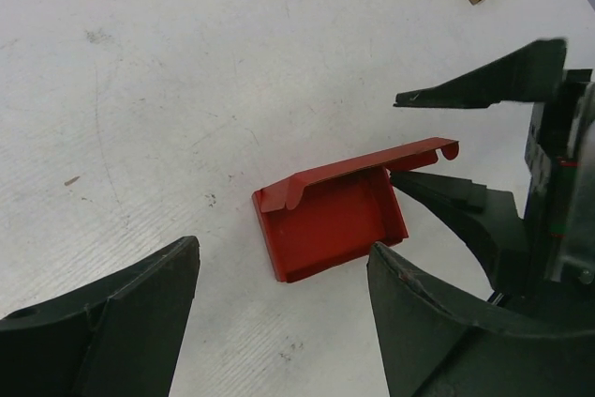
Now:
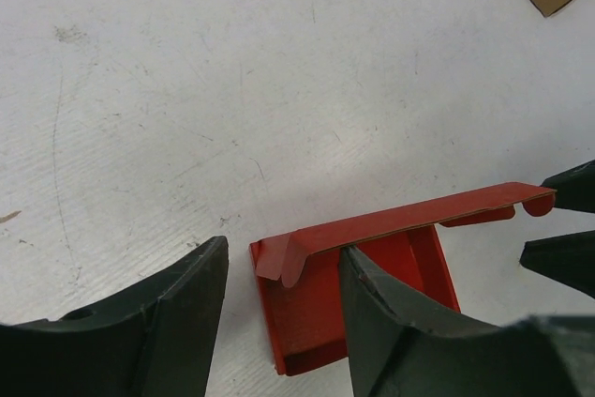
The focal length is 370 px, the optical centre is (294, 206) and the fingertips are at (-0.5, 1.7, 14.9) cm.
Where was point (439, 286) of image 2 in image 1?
[391, 214]
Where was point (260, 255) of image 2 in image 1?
[263, 198]
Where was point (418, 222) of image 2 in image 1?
[373, 163]
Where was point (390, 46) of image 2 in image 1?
[349, 34]
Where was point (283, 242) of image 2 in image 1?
[282, 184]
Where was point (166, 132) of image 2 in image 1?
[181, 112]
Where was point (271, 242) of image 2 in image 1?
[270, 188]
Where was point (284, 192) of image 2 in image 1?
[274, 154]
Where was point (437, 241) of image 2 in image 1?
[388, 181]
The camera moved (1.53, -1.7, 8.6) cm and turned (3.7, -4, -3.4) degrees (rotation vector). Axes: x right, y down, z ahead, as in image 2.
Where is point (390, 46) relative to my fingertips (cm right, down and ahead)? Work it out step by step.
In image 1: (349, 34)
Lens distortion: small
Without the rotation = (349, 34) rotated by (-3.7, 4, 3.4) degrees = (383, 64)
Shift in y = 64 - 46 = 18 px
Pixels from centre = 64 - 206 = -142 px
Depth = (focal length × move down - pixels from centre × move ahead) / shift = (370 × (-1.7) - (-142) × 8.6) / 18 = (-629 - (-1221.2)) / 18 = 592.2 / 18 = 32.9 cm
Right of the camera = (x - centre x) × depth / focal length = (390 - 294) × 32.9 / 370 = 8.5 cm
Down from the camera = (y - centre y) × depth / focal length = (46 - 206) × 32.9 / 370 = -14.2 cm
From the fingertips = (right, down, depth) - fingertips = (8.5, -14.2, 32.9) - (-0.5, 1.7, 14.9) = (9.0, -15.9, 18.0) cm
Between the fingers? no
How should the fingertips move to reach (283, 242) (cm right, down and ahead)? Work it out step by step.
In image 1: (282, 184)
Lens distortion: small
Without the rotation = (282, 184) rotated by (-3.7, 4, 3.4) degrees = (308, 208)
Shift in y = 208 - 242 = -34 px
Pixels from centre = 208 - 206 = 2 px
Depth = (focal length × move down - pixels from centre × move ahead) / shift = (370 × (-1.7) - 2 × 8.6) / (-34) = (-629 - 17.2) / (-34) = -646.2 / (-34) = 19.0 cm
Right of the camera = (x - centre x) × depth / focal length = (283 - 294) × 19.0 / 370 = -0.6 cm
Down from the camera = (y - centre y) × depth / focal length = (242 - 206) × 19.0 / 370 = 1.8 cm
From the fingertips = (right, down, depth) - fingertips = (-0.6, 1.8, 19.0) - (-0.5, 1.7, 14.9) = (-0.1, 0.1, 4.1) cm
Between the fingers? no
